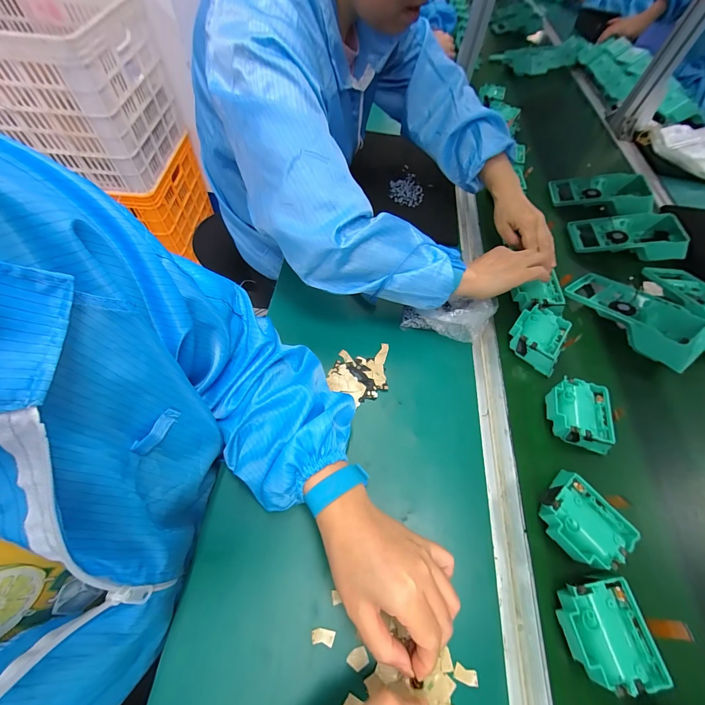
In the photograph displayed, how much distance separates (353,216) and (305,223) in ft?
0.17

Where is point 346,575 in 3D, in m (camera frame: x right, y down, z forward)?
(-0.005, 0.177, 0.250)

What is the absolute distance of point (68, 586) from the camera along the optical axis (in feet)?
0.66

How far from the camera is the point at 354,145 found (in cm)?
58.1

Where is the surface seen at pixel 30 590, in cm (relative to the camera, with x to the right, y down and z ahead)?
(-18.8, 13.8, 18.4)

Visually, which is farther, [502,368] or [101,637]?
[502,368]

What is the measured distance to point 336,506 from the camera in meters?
0.28

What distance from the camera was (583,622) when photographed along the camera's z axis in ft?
0.91

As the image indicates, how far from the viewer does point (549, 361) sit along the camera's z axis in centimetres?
42.8

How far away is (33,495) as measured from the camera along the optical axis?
0.504 feet

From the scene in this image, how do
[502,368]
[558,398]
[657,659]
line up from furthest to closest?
[502,368] → [558,398] → [657,659]

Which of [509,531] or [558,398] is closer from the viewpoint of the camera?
[509,531]

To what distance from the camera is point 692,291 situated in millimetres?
540

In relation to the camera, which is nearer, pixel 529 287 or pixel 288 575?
pixel 288 575

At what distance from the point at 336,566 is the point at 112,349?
0.762 feet

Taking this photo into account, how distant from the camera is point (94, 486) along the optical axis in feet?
0.63

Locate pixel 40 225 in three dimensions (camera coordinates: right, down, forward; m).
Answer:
(-0.161, -0.066, 0.163)

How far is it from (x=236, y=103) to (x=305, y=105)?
0.08 m

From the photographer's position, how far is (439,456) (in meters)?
0.37

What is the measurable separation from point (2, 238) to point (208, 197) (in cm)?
159.3

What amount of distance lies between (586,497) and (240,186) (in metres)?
0.63

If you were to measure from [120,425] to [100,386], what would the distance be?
36mm

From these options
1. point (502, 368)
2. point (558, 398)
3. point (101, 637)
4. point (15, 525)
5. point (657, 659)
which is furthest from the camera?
point (502, 368)
